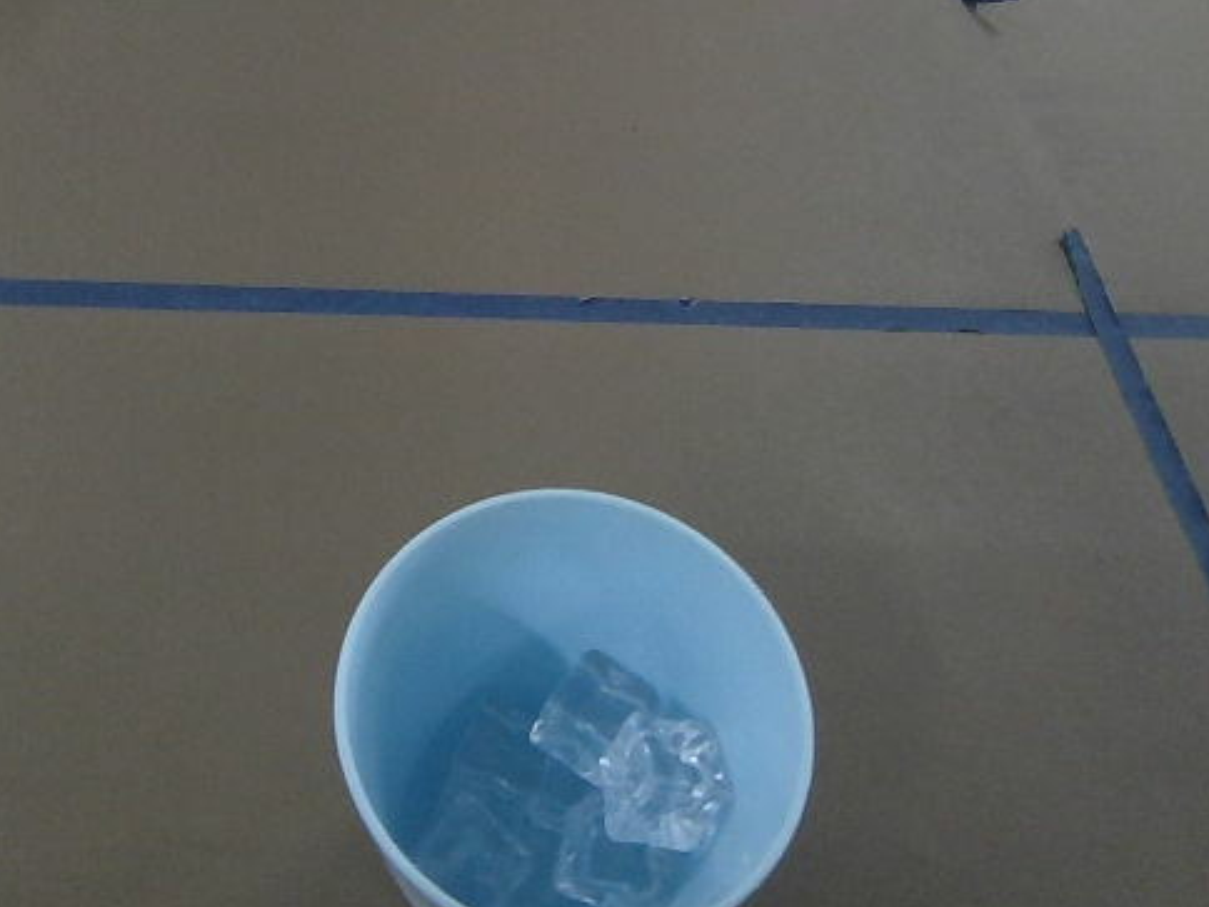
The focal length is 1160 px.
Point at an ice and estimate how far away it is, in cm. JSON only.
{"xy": [598, 695], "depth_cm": 23.6}
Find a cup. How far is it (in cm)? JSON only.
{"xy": [530, 578], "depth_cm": 22.6}
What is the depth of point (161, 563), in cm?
28.4
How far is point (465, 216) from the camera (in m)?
0.36
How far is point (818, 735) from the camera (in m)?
0.28
